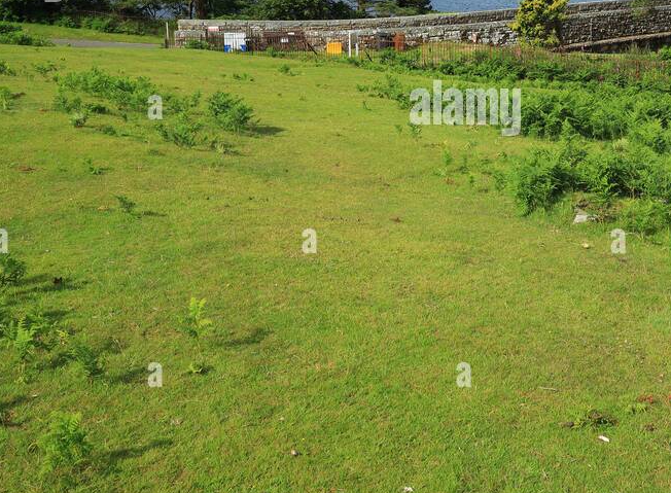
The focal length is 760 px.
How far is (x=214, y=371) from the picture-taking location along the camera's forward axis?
8.05 meters

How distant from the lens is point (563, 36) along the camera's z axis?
34262mm

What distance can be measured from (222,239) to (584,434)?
19.5 ft

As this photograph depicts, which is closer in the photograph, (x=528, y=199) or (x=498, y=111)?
(x=528, y=199)

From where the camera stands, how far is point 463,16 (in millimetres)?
34599

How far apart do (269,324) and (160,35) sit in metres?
33.9

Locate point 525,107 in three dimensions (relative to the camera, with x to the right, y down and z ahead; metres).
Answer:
(4.76, -3.48, 18.56)

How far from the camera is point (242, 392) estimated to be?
304 inches

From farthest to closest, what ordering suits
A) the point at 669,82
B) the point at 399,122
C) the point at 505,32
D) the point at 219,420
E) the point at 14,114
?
the point at 505,32, the point at 669,82, the point at 399,122, the point at 14,114, the point at 219,420

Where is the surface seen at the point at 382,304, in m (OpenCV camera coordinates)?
(0.59, 0.69, 9.50)

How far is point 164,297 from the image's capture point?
942 centimetres

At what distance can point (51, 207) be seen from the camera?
11797 mm

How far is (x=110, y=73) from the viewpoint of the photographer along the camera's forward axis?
867 inches

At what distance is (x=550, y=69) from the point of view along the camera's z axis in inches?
1003

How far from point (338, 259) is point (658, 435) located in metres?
5.04

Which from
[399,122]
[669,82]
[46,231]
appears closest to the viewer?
[46,231]

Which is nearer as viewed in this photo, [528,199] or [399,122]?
[528,199]

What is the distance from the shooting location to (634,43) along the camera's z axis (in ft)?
120

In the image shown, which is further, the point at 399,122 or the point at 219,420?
the point at 399,122

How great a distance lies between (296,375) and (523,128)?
40.3ft

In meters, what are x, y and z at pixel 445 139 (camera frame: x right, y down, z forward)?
(2.60, -2.54, 17.90)

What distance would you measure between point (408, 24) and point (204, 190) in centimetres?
2252

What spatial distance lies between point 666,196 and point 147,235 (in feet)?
27.2
